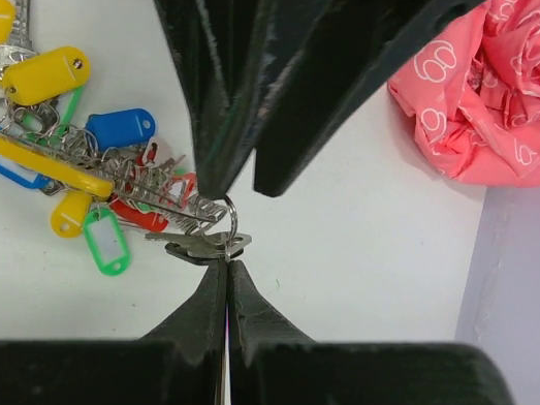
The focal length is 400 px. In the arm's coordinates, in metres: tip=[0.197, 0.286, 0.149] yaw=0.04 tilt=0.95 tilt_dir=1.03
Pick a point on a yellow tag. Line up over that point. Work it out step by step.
Yellow tag: pixel (34, 81)
Going straight down, the gripper lands at: (100, 224)
Gap right in the picture ~ -0.035 m
Gap up in the picture ~ 0.083 m
Picture right, in the arm's axes = (cos(yaw), sin(yaw)) = (cos(0.04), sin(0.04)) = (0.999, 0.040)
Picture up, in the arm's axes = (-sin(yaw), cos(yaw)) = (-0.040, 0.999)
Move = gap right * picture right + gap up * picture up = -0.035 * (0.999, 0.040) + 0.083 * (-0.040, 0.999) = (-0.038, 0.082) m
New position = tip + move = (0.197, 0.286) + (-0.038, 0.082) = (0.159, 0.368) m
Length of the move = sqrt((-0.038)**2 + 0.082**2) = 0.090 m
Lined up to begin with (within 0.02 m)? 0.090 >= 0.02, so no
